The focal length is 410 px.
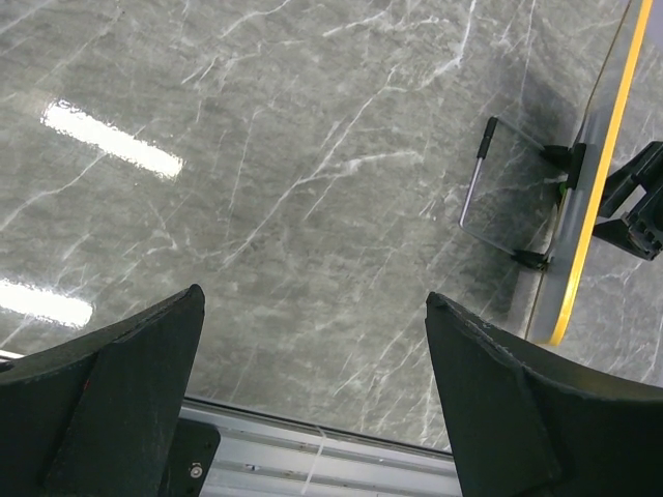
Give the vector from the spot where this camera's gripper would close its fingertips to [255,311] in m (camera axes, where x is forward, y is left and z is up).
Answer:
(0.234, 0.065, -0.039)

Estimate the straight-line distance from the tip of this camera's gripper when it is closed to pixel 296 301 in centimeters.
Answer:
25.6

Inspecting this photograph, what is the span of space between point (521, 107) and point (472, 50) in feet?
0.34

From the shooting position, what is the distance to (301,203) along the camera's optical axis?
0.40 meters

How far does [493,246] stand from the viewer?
0.52 meters

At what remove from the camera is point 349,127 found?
0.42 meters

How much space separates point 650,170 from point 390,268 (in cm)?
31.9

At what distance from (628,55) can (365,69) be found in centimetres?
22.8

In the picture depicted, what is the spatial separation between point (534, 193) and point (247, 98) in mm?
398

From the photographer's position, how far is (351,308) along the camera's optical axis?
43.0 cm

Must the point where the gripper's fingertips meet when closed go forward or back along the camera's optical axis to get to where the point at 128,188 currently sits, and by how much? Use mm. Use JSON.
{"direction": "forward", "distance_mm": 182}

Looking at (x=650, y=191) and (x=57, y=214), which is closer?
(x=57, y=214)

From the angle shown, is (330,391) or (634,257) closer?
(330,391)

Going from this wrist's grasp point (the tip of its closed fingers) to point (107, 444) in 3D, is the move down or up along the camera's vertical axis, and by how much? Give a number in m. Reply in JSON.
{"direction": "down", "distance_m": 0.024}

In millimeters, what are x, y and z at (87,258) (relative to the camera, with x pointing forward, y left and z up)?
(321, 194, -6)

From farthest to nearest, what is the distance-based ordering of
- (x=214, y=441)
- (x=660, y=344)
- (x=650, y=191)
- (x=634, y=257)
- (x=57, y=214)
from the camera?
(x=660, y=344) > (x=634, y=257) > (x=650, y=191) > (x=214, y=441) > (x=57, y=214)

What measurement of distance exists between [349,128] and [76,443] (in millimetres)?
385

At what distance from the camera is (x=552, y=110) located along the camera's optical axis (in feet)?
1.82

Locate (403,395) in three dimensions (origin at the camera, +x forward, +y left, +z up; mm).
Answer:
(465, -85, -166)

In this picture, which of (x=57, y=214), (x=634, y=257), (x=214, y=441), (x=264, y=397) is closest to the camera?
(x=57, y=214)

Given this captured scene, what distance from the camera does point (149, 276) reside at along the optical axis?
1.123 ft

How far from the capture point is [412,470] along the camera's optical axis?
474 mm

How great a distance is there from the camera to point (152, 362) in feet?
0.35

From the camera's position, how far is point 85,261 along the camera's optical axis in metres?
0.32

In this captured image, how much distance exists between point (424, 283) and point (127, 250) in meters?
0.31

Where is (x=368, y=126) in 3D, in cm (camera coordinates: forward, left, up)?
(42.7, -4.0, 13.1)

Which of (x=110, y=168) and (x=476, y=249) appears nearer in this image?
(x=110, y=168)
